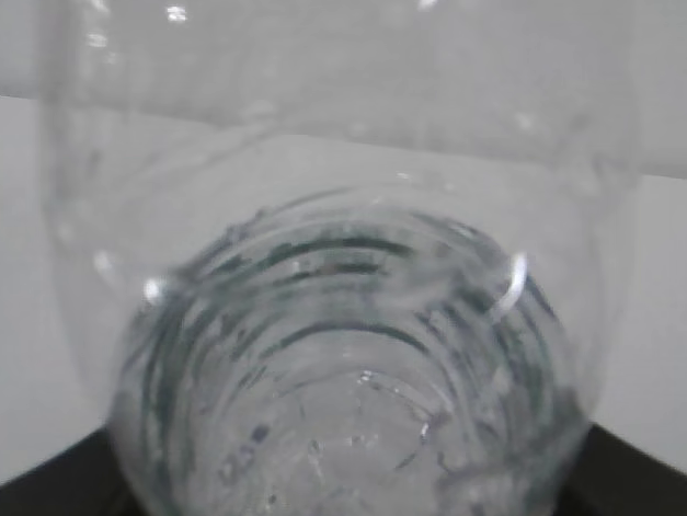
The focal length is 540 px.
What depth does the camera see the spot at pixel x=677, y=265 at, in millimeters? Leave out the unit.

310

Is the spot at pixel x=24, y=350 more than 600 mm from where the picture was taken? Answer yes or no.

No

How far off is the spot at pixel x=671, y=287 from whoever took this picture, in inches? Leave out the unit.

11.7

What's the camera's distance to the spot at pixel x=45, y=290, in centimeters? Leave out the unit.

29.9

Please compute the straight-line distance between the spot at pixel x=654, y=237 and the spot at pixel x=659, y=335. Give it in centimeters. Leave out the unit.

8.9

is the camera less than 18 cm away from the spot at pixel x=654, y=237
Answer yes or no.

No

